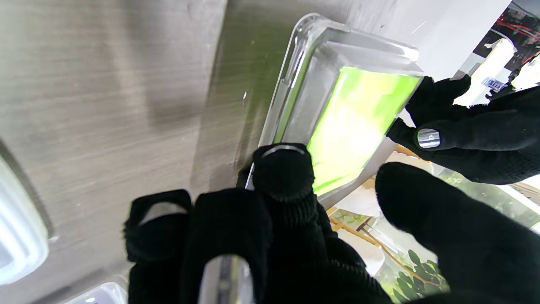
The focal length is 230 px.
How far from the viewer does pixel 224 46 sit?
13.3cm

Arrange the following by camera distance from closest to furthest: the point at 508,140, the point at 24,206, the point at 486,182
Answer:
the point at 24,206, the point at 508,140, the point at 486,182

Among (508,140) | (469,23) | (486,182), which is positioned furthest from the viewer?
(469,23)

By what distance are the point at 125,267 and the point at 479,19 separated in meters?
0.711

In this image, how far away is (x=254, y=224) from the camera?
5.5 centimetres

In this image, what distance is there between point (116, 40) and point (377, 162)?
2.728 feet

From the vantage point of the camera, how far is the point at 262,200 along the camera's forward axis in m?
0.062

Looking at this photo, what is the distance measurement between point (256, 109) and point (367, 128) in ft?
0.291

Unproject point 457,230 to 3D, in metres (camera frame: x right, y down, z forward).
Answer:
(0.049, 0.022, 0.062)

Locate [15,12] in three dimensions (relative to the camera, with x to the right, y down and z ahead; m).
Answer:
(-0.086, -0.046, 0.074)

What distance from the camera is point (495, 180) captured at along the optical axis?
0.589 feet

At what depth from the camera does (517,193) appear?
850 mm

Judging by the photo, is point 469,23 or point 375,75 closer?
point 375,75

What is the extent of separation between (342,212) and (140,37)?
726mm

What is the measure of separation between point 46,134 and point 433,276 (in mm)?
816

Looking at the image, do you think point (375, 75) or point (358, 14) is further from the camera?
point (358, 14)

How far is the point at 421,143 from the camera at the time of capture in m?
0.178

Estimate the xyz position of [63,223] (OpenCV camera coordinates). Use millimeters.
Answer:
(-129, 44, 138)

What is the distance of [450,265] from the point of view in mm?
62

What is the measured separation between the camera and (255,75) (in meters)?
0.164

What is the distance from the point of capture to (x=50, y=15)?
0.080m

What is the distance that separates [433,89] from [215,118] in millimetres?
199
